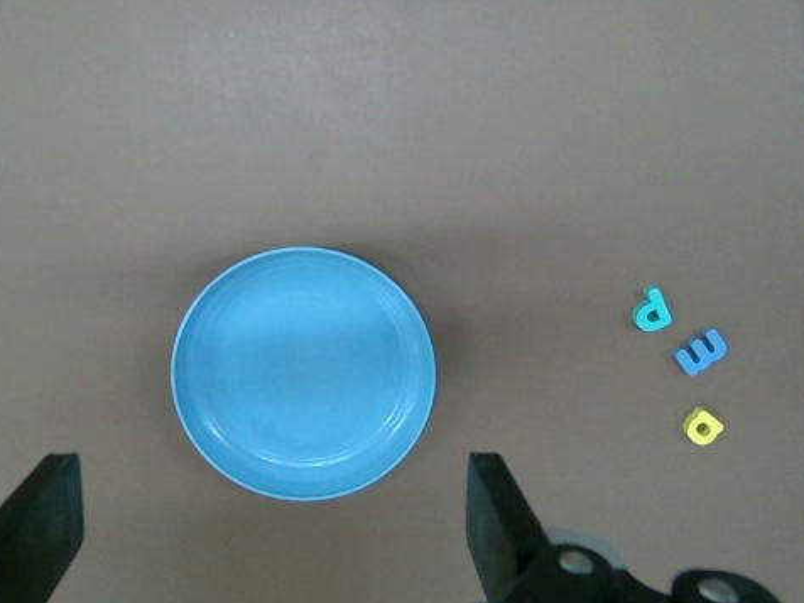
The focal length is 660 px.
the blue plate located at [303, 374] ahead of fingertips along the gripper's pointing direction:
33.6 centimeters
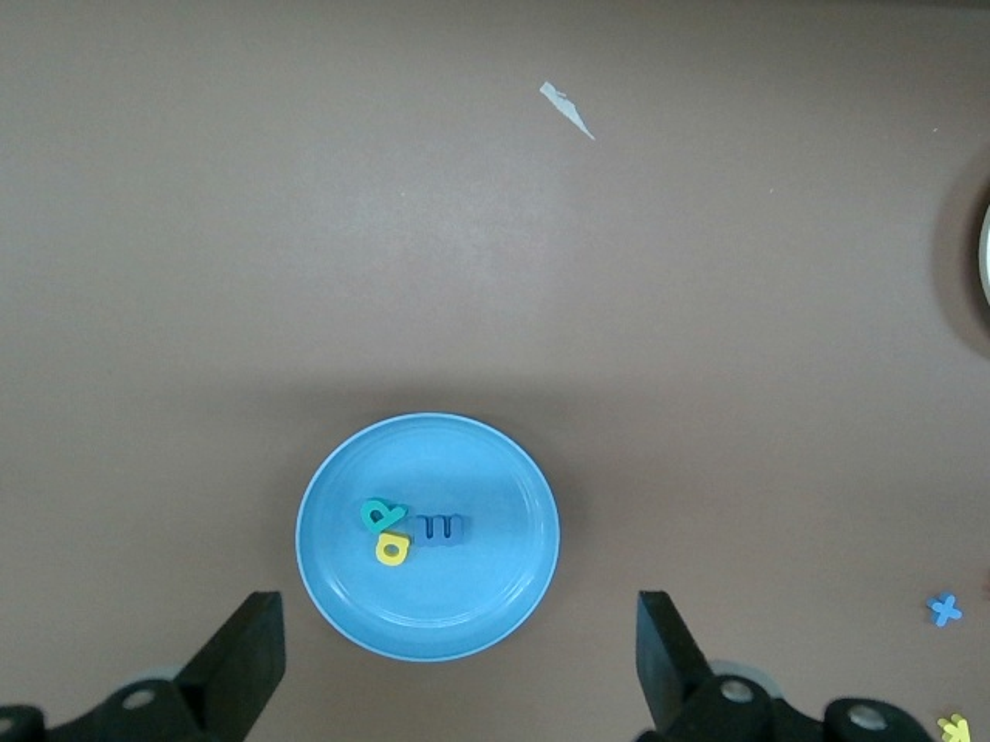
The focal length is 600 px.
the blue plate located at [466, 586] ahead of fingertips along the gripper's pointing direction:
30.2 centimeters
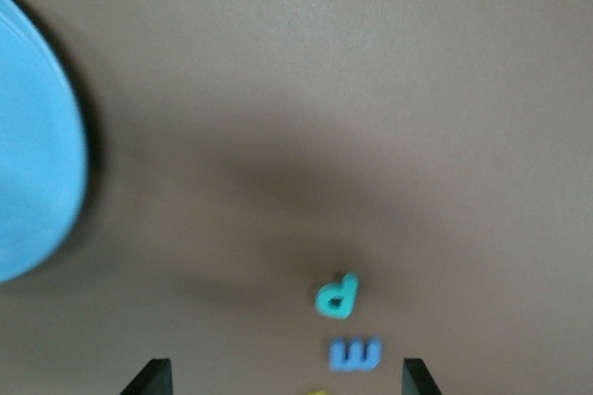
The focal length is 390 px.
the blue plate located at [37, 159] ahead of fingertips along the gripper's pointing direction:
7.9 centimeters
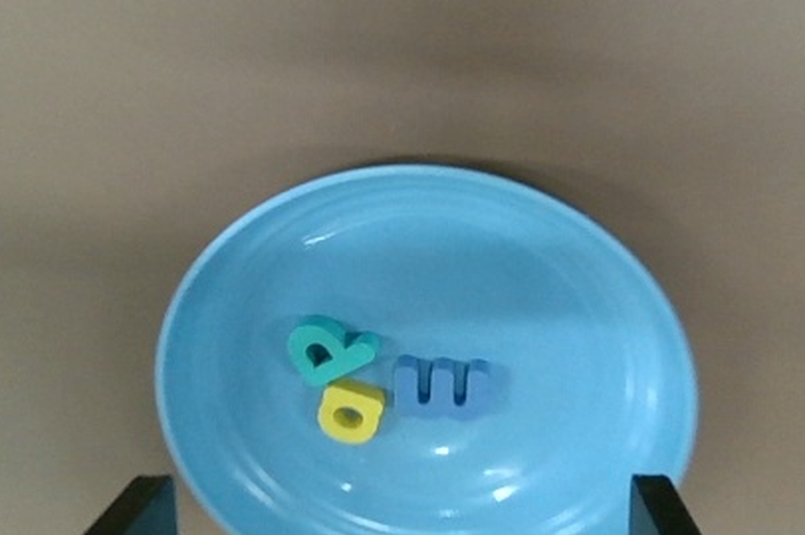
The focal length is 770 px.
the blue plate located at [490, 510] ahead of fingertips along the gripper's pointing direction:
14.8 centimeters
